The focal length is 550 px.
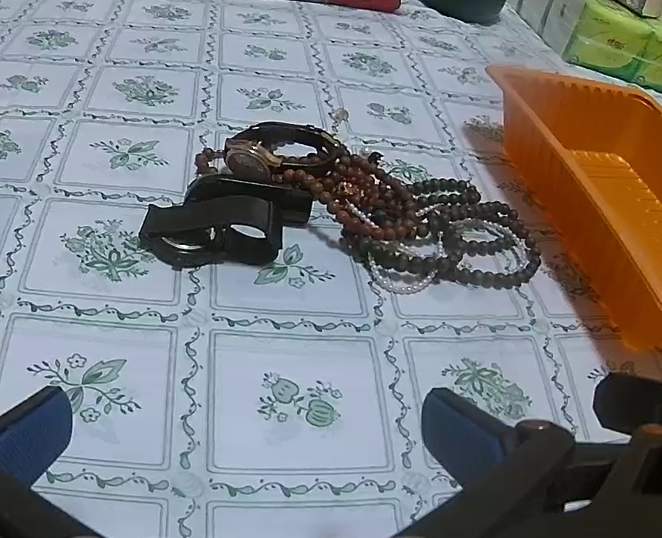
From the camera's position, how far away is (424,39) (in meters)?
0.575

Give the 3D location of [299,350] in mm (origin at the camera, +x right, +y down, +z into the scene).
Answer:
(-15, 39, 265)

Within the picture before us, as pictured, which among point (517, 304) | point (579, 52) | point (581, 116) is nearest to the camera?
point (517, 304)

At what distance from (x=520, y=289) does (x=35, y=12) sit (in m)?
0.498

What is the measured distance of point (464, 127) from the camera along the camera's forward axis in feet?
1.488

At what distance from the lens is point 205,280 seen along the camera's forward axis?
281 millimetres

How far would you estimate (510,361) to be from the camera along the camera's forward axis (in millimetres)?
290

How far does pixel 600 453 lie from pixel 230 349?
0.632ft

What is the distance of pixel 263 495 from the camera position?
0.214 meters

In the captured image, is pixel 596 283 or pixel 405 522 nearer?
pixel 405 522

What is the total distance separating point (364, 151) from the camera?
15.11 inches

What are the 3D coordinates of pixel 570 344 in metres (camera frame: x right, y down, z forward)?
(0.144, 0.045, 0.307)

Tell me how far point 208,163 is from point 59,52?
202 mm

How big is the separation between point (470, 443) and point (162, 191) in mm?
256

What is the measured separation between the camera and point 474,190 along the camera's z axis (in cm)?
38.4

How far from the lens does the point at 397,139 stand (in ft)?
1.358

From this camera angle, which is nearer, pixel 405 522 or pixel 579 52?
pixel 405 522

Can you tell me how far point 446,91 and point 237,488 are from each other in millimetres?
399

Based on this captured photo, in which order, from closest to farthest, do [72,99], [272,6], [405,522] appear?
1. [405,522]
2. [72,99]
3. [272,6]

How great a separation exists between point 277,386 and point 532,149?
0.886ft

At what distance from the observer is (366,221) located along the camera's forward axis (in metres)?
0.330

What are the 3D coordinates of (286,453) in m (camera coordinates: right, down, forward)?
(-0.017, 0.079, 0.228)

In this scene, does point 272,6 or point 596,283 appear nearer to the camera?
point 596,283
